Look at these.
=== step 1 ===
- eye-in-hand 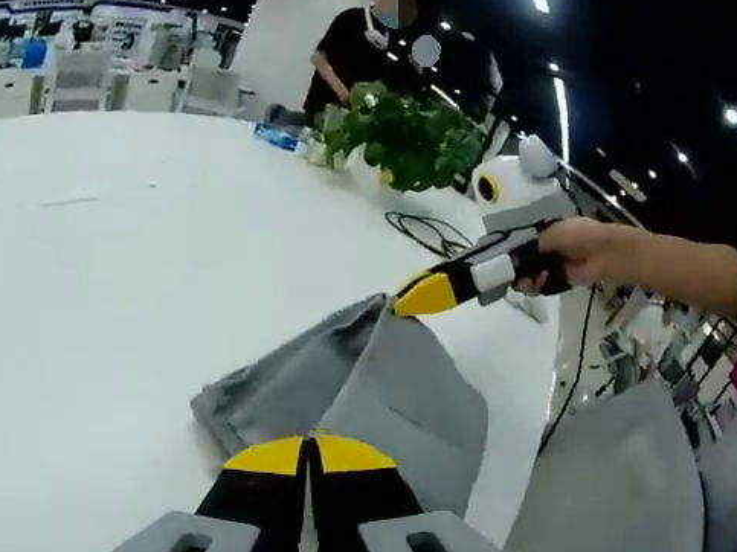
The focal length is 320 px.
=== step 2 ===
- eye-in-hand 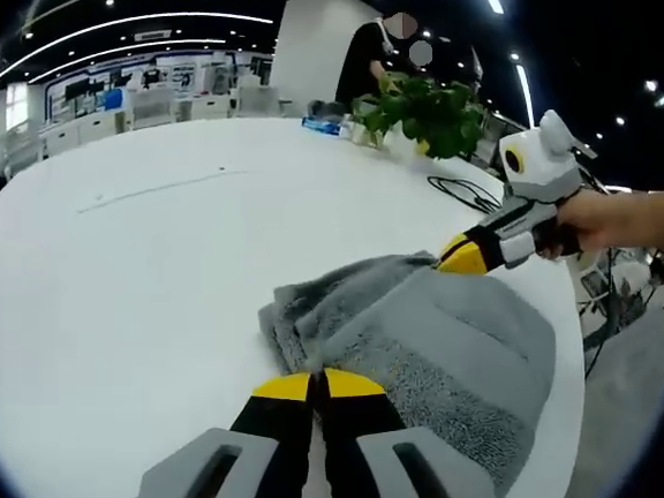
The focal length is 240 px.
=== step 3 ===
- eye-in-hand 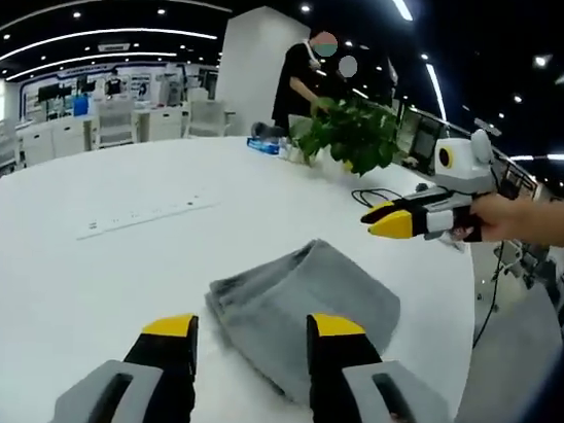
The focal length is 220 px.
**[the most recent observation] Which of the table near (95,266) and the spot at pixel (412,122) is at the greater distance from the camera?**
the spot at pixel (412,122)

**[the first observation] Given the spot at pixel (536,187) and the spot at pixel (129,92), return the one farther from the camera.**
the spot at pixel (129,92)

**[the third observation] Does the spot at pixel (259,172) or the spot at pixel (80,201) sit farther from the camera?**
the spot at pixel (259,172)

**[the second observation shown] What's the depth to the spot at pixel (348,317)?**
136 mm

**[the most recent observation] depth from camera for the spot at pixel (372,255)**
395 mm

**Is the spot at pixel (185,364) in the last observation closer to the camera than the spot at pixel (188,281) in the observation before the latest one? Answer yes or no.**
yes

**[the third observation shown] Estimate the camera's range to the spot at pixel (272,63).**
2559 mm

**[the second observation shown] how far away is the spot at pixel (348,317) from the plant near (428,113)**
601 mm

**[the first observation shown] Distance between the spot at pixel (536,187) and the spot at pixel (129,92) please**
2766 mm

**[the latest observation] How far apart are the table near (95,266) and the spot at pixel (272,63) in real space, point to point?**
3192 mm

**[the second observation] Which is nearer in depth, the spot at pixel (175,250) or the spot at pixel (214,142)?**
the spot at pixel (175,250)

